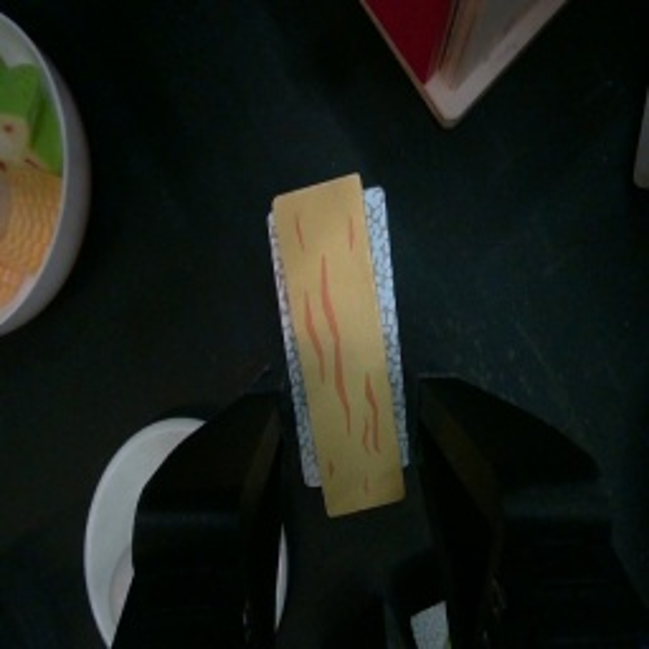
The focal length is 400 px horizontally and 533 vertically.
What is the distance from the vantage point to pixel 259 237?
0.249 m

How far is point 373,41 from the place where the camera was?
0.812ft

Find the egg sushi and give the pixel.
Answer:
[338,330]

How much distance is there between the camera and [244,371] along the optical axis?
0.246 meters

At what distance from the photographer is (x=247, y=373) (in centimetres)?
24.6

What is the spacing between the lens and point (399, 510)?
23.7cm

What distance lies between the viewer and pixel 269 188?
250 millimetres
